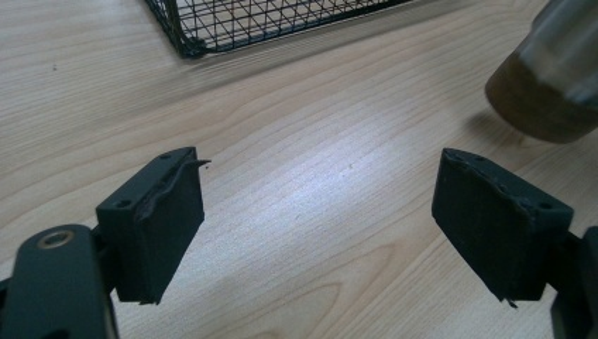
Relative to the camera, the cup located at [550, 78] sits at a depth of 170 mm.
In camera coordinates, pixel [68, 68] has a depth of 200 mm.
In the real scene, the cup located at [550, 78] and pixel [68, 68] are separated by 295 mm, point to point.
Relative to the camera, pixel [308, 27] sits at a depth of 258 mm.
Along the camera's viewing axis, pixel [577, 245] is 61 mm out.
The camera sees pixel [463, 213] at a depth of 86 mm.
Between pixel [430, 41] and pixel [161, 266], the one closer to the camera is pixel [161, 266].
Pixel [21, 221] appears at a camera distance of 150 mm.
